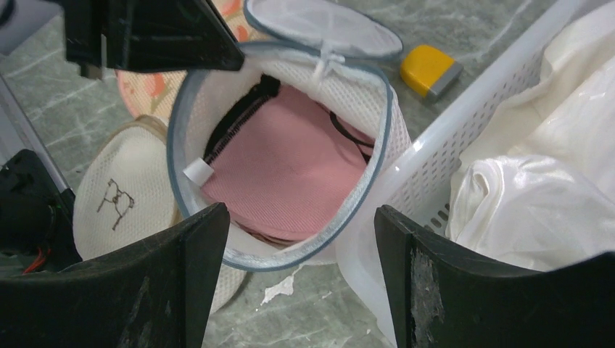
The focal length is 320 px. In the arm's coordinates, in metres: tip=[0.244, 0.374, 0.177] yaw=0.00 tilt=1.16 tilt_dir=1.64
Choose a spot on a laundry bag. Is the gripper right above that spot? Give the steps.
Laundry bag: pixel (289, 133)
Where the gripper would land: (336, 238)
Gap right in the image ≈ -0.030 m
Gap up in the image ≈ 0.081 m
Image right, in the arm's axes = (cos(yaw), sin(yaw)) = (cos(0.00), sin(0.00)) = (1.000, 0.000)
Image up, in the arm's axes = (-sin(yaw), cos(yaw)) = (0.000, 1.000)
Move = gap right × image right + gap up × image up = -0.030 × (1.000, 0.000) + 0.081 × (0.000, 1.000) = (-0.030, 0.081) m
New position = tip + move = (0.244, 0.374) + (-0.030, 0.081) = (0.214, 0.455) m
Distance to move = √((-0.030)² + 0.081²) = 0.086 m
Lined up (within 0.02 m)? 0.086 ≥ 0.02, so no
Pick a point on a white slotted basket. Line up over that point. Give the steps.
White slotted basket: pixel (410, 188)
Where the gripper would land: (336, 238)
Gap right in the image ≈ 0.063 m
Gap up in the image ≈ 0.030 m
Image right, in the arm's axes = (cos(yaw), sin(yaw)) = (cos(0.00), sin(0.00)) = (1.000, 0.000)
Image up, in the arm's axes = (-sin(yaw), cos(yaw)) = (0.000, 1.000)
Move = gap right × image right + gap up × image up = 0.063 × (1.000, 0.000) + 0.030 × (0.000, 1.000) = (0.063, 0.030) m
New position = tip + move = (0.244, 0.374) + (0.063, 0.030) = (0.307, 0.404) m
Distance to move = √(0.063² + 0.030²) = 0.070 m
Lined up to begin with (within 0.02 m)? 0.070 ≥ 0.02, so no
